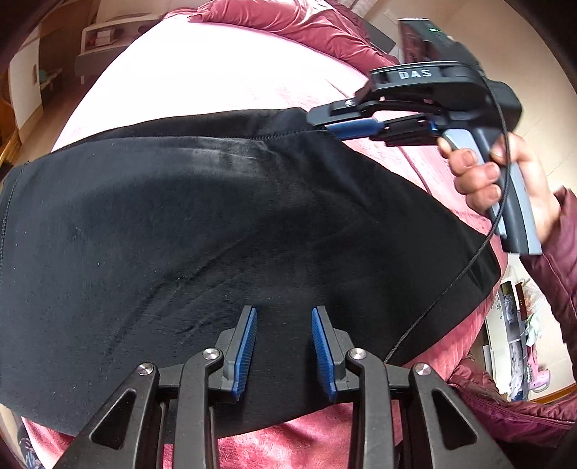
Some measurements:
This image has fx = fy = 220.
- What's the straight distance from the pink bed located at (216, 75) over to the point at (132, 250)? A rough figure will do.
- ~303 mm.
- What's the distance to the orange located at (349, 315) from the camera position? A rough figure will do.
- No orange in view, so I can't say.
